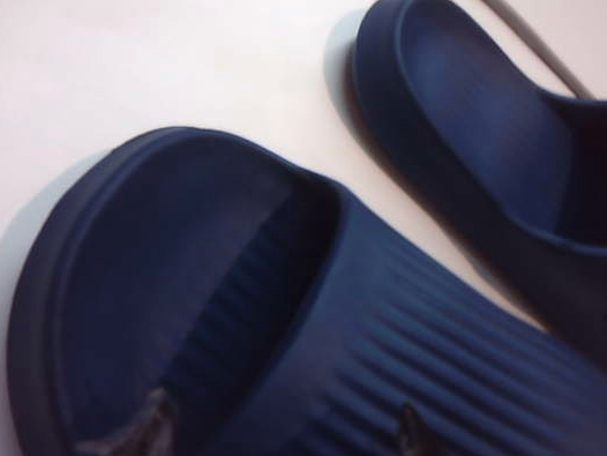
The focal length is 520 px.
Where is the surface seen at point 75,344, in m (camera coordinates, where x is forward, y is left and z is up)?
(0.132, 0.055, -0.028)

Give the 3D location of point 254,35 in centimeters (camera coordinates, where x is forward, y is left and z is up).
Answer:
(20.9, 2.0, 7.7)

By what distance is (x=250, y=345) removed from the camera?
16.0 cm

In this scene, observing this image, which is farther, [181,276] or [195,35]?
[195,35]

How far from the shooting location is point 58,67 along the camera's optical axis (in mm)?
162

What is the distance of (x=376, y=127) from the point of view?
0.707 feet

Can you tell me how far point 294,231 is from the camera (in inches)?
7.07

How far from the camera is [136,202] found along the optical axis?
15.0 centimetres

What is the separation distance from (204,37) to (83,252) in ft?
0.322

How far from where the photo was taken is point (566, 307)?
0.769 feet

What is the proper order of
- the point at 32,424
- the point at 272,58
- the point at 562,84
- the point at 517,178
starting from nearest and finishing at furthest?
the point at 32,424 < the point at 272,58 < the point at 517,178 < the point at 562,84

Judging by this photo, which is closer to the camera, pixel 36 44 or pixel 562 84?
pixel 36 44

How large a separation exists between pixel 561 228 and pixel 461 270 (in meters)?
0.061

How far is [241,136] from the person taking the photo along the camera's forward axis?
0.191 meters

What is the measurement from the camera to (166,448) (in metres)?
0.096

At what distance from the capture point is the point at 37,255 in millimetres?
136

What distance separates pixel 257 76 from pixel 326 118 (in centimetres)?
3.3

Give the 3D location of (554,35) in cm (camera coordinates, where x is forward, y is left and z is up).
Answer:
(36.4, -18.0, 13.9)

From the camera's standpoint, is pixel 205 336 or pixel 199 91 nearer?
pixel 205 336

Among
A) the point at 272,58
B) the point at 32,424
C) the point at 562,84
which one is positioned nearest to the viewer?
the point at 32,424

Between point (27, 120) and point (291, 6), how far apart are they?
12.2cm

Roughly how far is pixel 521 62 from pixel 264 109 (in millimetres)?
208

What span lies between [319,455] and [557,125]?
218 mm
